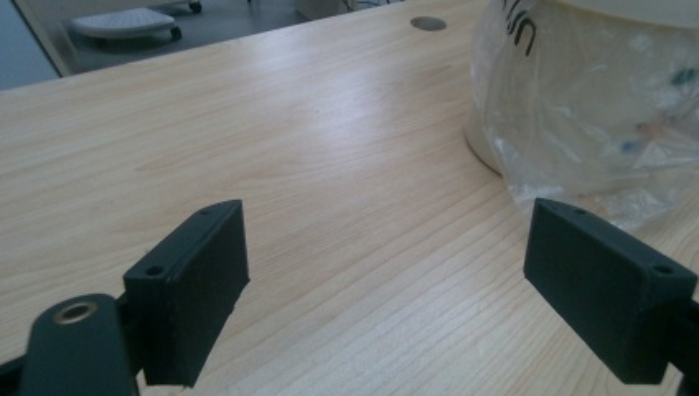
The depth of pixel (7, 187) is 26.0cm.
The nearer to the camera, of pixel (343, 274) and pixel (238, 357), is pixel (238, 357).
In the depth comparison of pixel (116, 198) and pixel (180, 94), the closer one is pixel (116, 198).
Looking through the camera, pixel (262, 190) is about 26.6cm away.
